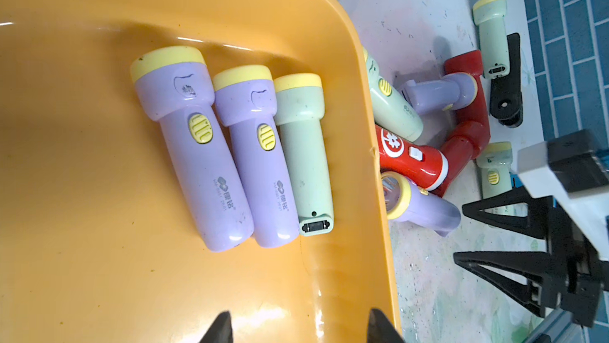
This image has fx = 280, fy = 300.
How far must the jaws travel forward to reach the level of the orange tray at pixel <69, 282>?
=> 5.1 cm
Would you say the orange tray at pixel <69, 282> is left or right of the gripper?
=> left
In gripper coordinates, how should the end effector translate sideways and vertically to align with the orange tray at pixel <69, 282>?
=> 13.4 cm to the left, then 4.6 cm down
